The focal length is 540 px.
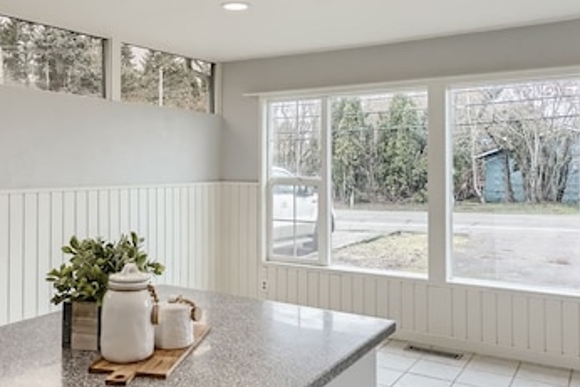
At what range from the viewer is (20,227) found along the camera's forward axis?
3.45m

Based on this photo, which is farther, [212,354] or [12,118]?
[12,118]

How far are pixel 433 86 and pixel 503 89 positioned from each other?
0.50 m

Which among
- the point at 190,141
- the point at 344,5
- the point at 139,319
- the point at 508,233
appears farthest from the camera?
the point at 190,141

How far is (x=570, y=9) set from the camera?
3373 millimetres

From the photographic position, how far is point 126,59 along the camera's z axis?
425 cm

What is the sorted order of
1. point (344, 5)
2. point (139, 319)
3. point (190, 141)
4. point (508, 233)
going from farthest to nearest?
point (190, 141) > point (508, 233) > point (344, 5) > point (139, 319)

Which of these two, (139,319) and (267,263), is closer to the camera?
(139,319)

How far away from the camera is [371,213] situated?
4.51 m

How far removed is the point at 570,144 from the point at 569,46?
0.67 metres

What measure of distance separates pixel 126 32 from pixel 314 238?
2.31 m

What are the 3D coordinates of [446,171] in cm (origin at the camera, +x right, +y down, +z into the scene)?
(118, -17, 411)

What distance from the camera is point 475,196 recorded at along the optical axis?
406 cm

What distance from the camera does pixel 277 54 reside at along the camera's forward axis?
186 inches

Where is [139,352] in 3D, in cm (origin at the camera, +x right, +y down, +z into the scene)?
(-39, 41, 140)

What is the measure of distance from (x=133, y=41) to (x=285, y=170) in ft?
5.63

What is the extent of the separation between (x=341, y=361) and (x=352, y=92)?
10.8 feet

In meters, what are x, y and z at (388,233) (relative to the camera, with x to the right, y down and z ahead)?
(0.80, 0.32, 4.44)

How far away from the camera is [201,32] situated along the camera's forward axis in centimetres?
394

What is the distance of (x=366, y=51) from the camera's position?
4.40m

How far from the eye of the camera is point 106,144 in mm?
4051

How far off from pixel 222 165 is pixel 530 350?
9.89ft
